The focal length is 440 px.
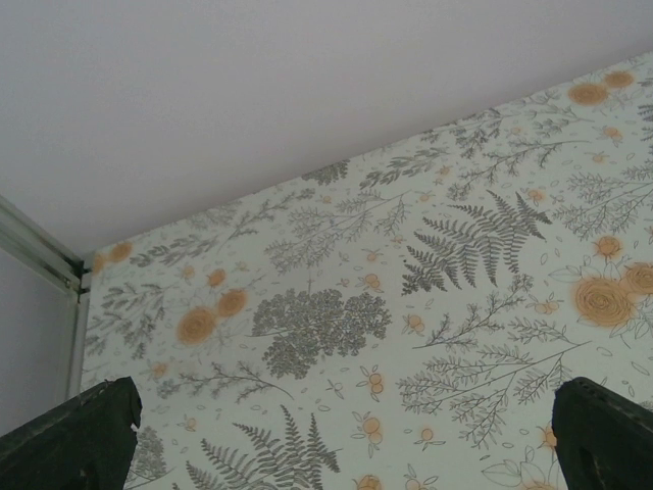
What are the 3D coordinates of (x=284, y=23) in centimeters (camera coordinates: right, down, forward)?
(-3.8, -19.9, 39.6)

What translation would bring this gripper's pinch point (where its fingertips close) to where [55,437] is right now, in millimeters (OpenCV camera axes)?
(-47, -4, -25)

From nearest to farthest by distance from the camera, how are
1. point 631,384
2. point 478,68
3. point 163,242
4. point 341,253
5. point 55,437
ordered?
point 55,437 → point 631,384 → point 341,253 → point 478,68 → point 163,242

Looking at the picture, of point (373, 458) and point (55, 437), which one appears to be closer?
point (55, 437)

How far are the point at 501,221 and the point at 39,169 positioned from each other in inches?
18.31

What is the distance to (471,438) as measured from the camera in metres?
0.321

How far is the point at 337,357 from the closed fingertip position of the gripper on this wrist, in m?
0.294

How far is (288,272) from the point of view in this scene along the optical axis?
1.472ft

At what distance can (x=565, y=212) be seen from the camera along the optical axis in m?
0.409

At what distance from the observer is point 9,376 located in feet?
1.383

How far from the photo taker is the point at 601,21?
1.545 ft

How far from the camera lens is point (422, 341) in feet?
1.220

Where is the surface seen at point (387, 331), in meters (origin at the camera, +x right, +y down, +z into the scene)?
(0.053, 0.075, 0.385)

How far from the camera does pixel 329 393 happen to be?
366mm

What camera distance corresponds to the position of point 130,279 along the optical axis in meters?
0.494

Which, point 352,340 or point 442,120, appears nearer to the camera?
point 352,340

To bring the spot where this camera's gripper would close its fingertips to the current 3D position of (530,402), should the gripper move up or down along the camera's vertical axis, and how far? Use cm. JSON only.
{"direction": "down", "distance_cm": 8.3}

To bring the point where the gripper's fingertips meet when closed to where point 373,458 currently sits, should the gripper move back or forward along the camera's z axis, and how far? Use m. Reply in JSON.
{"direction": "forward", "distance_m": 0.234}

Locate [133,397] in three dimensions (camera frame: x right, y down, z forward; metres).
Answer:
(-0.042, 0.033, 0.096)

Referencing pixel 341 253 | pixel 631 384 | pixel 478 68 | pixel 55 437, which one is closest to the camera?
pixel 55 437

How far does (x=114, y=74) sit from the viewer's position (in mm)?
396

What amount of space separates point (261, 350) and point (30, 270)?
29.5 centimetres

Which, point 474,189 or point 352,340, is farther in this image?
point 474,189

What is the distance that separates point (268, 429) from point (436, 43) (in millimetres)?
400

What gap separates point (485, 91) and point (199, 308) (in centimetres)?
40.2

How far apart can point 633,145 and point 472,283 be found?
0.228m

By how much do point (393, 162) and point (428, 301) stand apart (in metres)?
0.181
